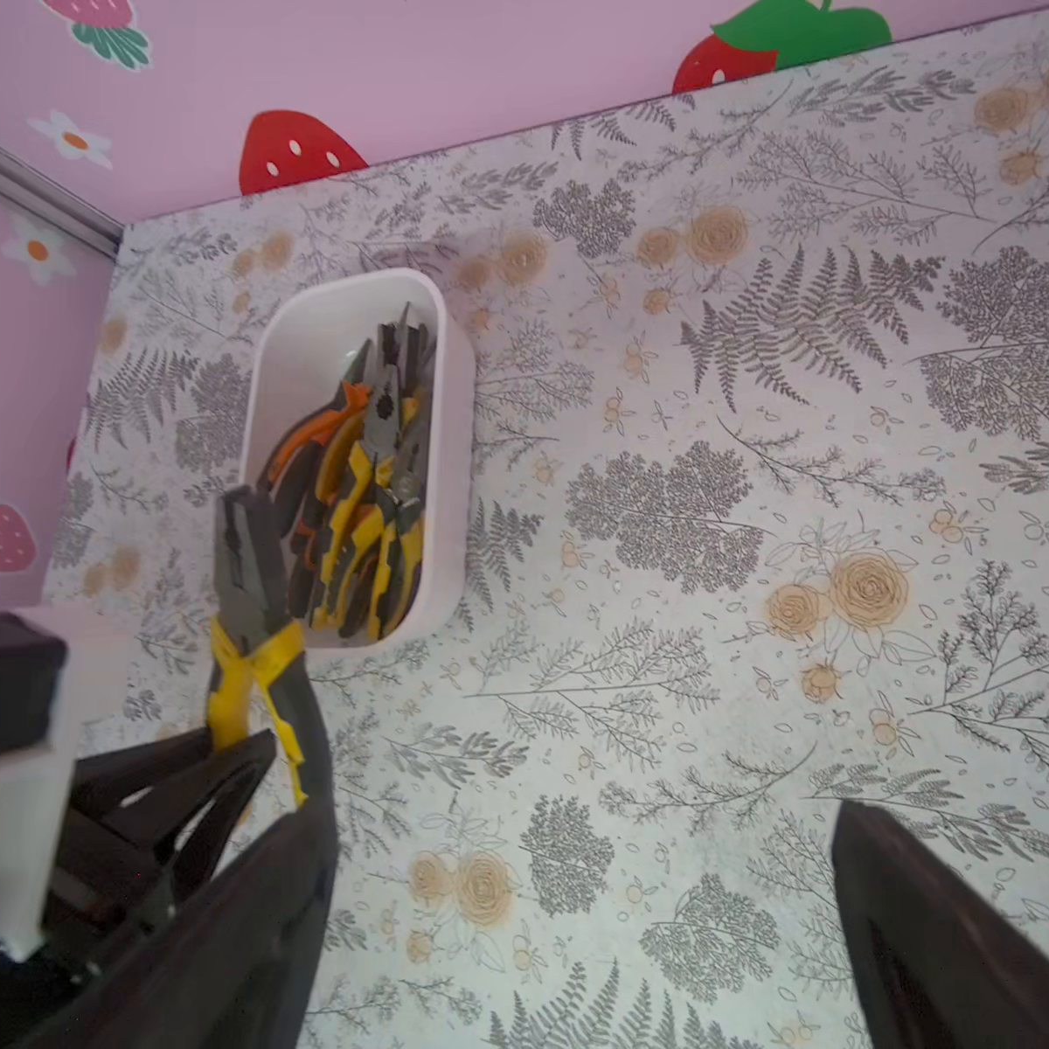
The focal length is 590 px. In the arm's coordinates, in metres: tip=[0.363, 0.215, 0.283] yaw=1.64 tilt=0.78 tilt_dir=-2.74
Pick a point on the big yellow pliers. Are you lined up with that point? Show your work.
Big yellow pliers: at (253, 635)
Going straight down, the gripper lands at: (720, 729)
Error right in the image ≈ -0.157 m
Error up in the image ≈ 0.040 m
Image right, in the arm's axes = (cos(yaw), sin(yaw)) = (cos(1.64), sin(1.64)) = (-0.069, 0.998)
Image up, in the arm's axes = (-sin(yaw), cos(yaw)) = (-0.998, -0.069)
Move = error right × image right + error up × image up = -0.157 × (-0.069, 0.998) + 0.040 × (-0.998, -0.069) = (-0.029, -0.159) m
Goal = tip + move = (0.363, 0.215) + (-0.029, -0.159) = (0.334, 0.056) m
Distance to move = √((-0.029)² + (-0.159)²) = 0.162 m
Lined up (within 0.02 m)? 0.162 ≥ 0.02, so no
